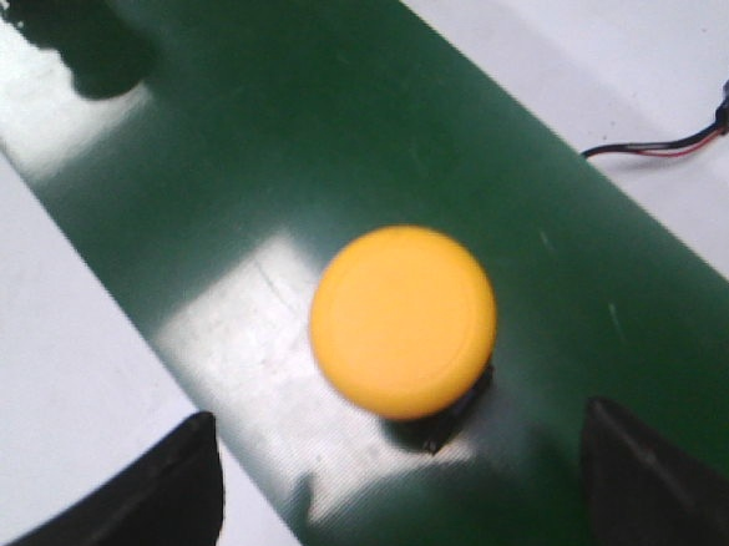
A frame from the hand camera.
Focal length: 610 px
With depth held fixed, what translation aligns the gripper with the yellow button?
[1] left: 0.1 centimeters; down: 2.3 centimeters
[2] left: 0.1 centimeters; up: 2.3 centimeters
[2]
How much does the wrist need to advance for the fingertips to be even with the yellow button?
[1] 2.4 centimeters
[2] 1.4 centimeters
[2]
